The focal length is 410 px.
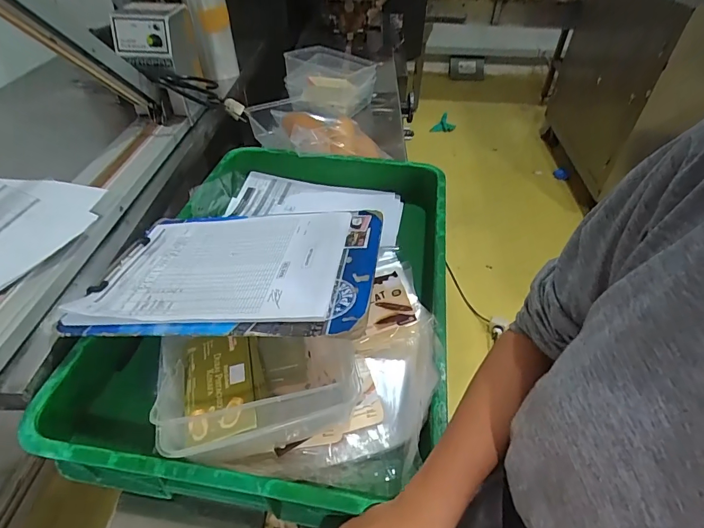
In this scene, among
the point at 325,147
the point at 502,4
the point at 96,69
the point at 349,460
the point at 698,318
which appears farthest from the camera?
the point at 502,4

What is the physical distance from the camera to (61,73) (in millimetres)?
913

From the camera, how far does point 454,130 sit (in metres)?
2.747

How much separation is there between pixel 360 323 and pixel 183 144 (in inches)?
21.20

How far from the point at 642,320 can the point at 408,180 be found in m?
0.606

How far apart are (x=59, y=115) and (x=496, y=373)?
3.519 feet

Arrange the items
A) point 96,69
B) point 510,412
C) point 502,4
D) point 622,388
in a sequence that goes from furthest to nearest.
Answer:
1. point 502,4
2. point 96,69
3. point 510,412
4. point 622,388

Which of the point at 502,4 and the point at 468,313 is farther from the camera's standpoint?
the point at 502,4

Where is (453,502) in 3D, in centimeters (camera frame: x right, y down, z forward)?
(8.1, 19.1, 32.8)

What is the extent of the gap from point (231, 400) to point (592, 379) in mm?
334

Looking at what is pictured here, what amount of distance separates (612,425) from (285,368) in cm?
35.3

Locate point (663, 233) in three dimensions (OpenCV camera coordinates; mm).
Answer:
(180, -18, 237)

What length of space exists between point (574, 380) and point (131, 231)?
590 millimetres

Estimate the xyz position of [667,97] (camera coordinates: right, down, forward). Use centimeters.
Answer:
(125.5, -66.3, 163.3)

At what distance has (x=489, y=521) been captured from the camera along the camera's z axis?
346mm

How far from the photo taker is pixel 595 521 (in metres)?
0.227

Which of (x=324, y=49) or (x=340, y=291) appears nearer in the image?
(x=340, y=291)

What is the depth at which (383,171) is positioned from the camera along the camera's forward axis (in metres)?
0.801

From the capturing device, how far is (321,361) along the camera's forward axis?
502 millimetres

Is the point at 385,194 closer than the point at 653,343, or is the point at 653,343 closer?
the point at 653,343

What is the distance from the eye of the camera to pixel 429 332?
0.506 meters

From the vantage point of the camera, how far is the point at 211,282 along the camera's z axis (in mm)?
472

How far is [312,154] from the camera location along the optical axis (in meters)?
0.806
